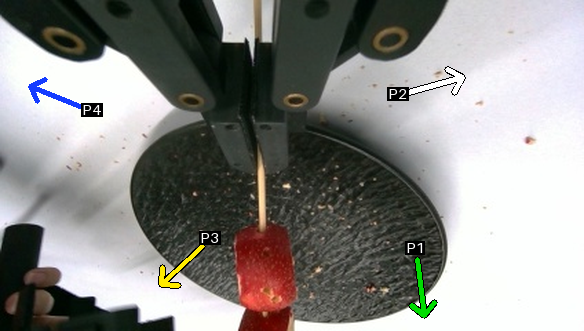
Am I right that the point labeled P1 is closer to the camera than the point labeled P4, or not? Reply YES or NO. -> NO
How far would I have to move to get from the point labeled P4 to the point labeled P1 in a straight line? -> 340 mm
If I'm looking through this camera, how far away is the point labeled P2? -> 128 mm
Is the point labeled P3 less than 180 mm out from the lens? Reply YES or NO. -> NO
